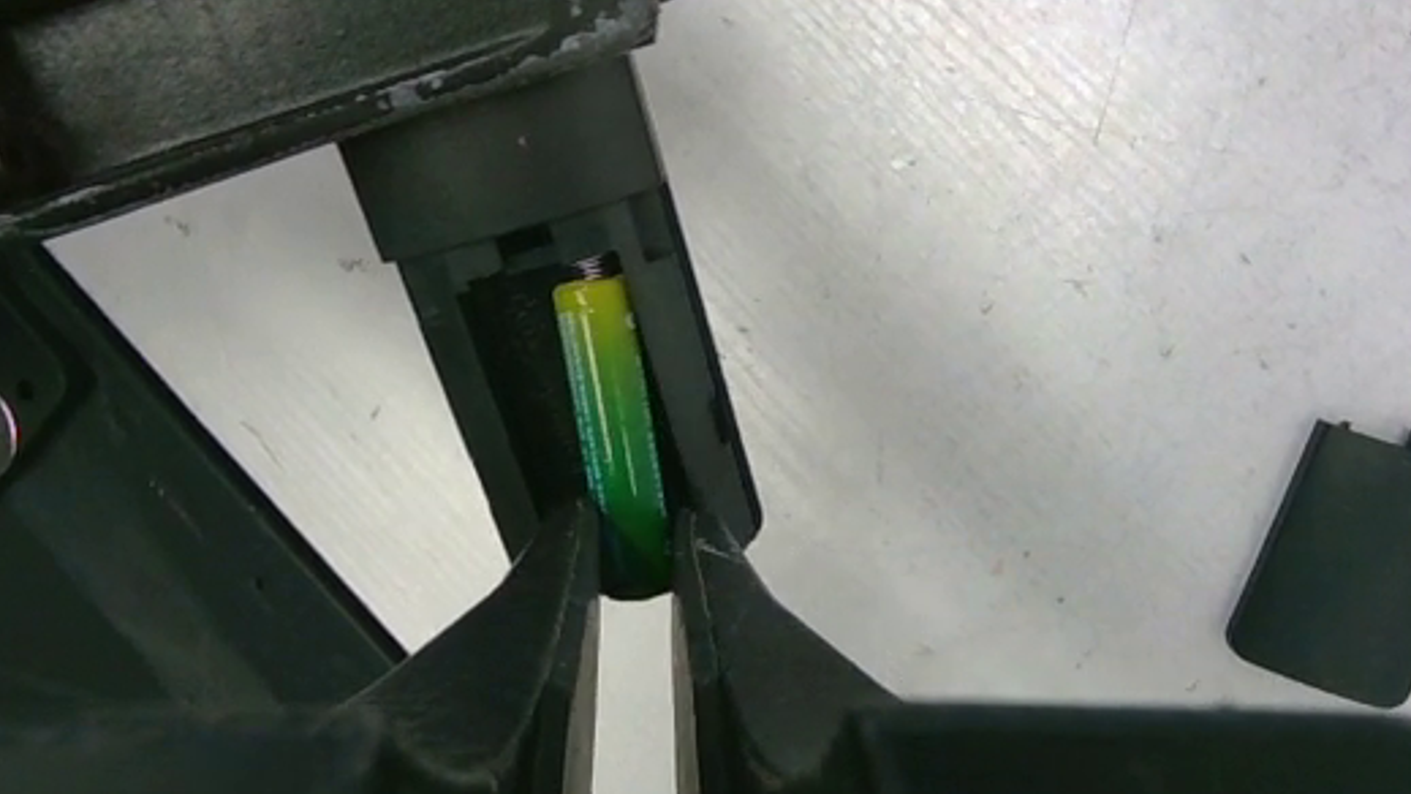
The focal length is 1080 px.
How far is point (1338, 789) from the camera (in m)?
0.033
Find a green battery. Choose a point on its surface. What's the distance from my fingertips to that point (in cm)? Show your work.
Where the fingertips would meet: pixel (636, 531), depth ≈ 14.9 cm
Green battery: pixel (599, 338), depth ≈ 13.8 cm
Ahead = object depth − fingertip depth = 13.8 − 14.9 = -1.1 cm
Right of the fingertips ≈ -0.5 cm
Down from the fingertips ≈ -2.6 cm
Straight-line distance = √(ahead² + right² + down²) = √((-1.1)² + (-0.5)² + (-2.6)²) = 2.9 cm
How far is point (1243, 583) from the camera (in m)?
0.240
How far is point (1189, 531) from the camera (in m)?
0.241
